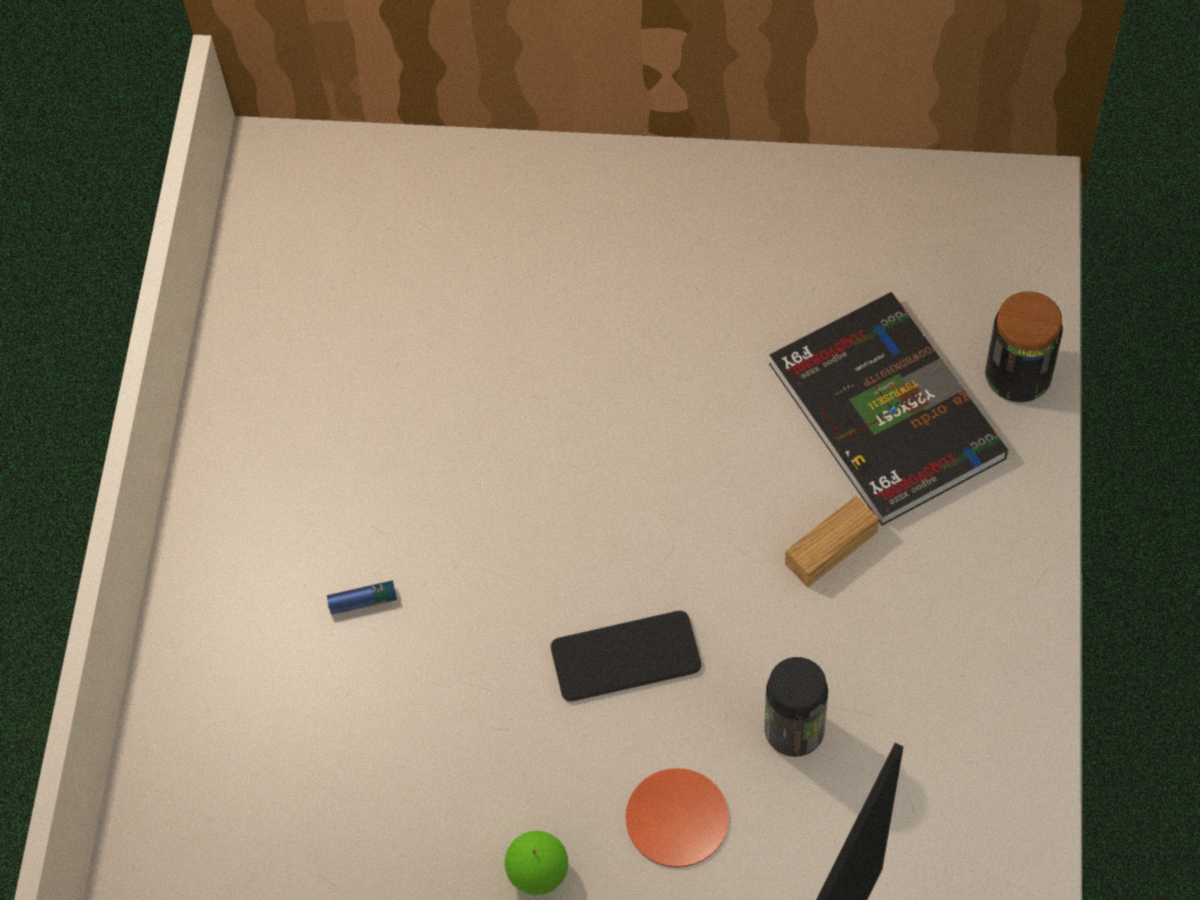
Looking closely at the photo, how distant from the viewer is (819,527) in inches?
100.95

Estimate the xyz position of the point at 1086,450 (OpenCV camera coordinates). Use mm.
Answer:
(702, 1, 3600)

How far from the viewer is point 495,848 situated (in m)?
2.45

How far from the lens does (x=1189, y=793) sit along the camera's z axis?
3348mm

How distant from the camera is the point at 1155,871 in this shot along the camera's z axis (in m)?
3.30

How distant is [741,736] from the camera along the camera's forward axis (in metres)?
2.49

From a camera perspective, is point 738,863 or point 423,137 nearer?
point 738,863

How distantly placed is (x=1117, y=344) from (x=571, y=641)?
1431 mm

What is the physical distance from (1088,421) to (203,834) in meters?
1.65

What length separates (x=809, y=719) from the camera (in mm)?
2394

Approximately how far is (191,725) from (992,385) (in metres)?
0.91

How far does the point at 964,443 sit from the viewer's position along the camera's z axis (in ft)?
8.58

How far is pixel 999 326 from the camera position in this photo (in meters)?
2.57

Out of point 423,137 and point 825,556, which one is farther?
point 423,137

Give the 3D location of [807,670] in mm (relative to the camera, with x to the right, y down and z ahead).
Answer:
(199, 211, 2392)

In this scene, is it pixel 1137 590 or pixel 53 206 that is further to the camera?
pixel 53 206

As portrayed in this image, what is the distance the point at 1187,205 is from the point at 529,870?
6.141 feet

